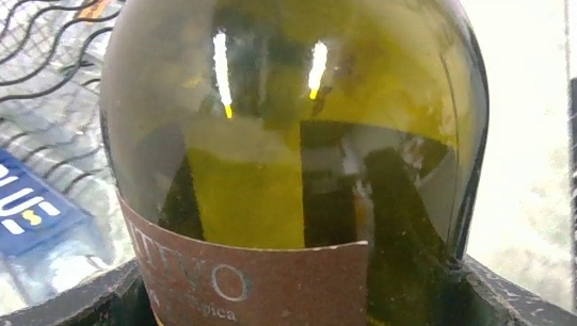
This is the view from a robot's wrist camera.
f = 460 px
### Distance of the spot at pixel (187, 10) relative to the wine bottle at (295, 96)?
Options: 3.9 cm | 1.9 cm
1.9 cm

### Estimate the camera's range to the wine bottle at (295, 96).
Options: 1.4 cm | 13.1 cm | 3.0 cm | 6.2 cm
6.2 cm

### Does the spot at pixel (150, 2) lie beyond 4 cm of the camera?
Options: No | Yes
Yes

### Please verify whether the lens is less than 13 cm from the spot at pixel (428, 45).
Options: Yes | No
Yes

